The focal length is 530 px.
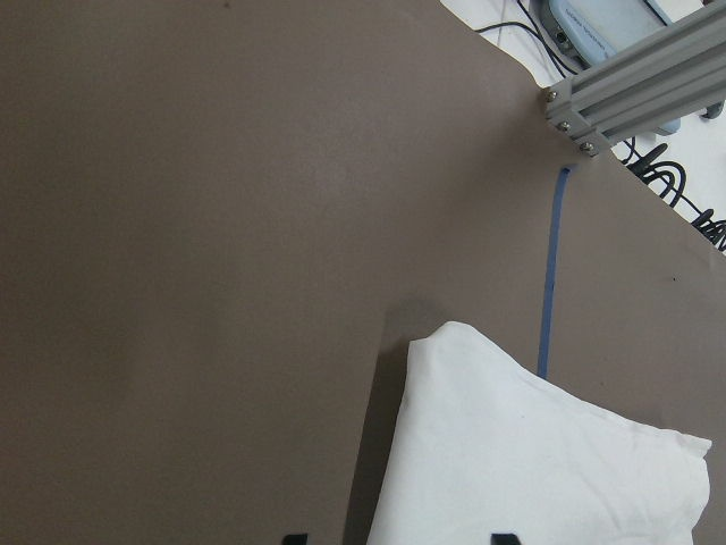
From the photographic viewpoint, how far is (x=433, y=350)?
0.281 metres

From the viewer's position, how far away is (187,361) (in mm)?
227

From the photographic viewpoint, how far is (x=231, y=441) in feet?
0.758

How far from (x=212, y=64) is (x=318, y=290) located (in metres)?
0.124

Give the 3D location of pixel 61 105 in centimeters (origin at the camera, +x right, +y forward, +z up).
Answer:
(-12.5, 21.8, 7.1)

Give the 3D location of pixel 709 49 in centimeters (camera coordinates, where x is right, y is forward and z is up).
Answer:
(22.2, 33.6, 14.5)

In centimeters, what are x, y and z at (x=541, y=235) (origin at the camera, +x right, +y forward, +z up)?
(13.3, 39.5, 3.0)

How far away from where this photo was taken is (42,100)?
214 mm

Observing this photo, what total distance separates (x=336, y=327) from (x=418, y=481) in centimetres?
8.8

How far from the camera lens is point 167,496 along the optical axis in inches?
8.34

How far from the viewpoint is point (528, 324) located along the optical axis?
1.204ft

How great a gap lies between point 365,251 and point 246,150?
8.3 cm

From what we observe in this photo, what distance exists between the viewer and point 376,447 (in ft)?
0.906

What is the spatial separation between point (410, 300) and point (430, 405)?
64mm

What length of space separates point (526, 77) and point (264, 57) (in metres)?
0.235

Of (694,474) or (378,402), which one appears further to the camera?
(694,474)

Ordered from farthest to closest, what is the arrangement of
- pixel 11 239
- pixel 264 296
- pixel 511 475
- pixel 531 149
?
pixel 531 149 > pixel 511 475 > pixel 264 296 > pixel 11 239

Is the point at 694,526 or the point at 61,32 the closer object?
the point at 61,32

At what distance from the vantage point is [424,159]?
0.338 metres

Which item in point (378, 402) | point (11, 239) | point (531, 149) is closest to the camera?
point (11, 239)

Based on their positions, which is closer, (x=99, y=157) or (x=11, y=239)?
(x=11, y=239)

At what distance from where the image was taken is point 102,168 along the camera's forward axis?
0.223m

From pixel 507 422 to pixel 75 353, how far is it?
0.235 m
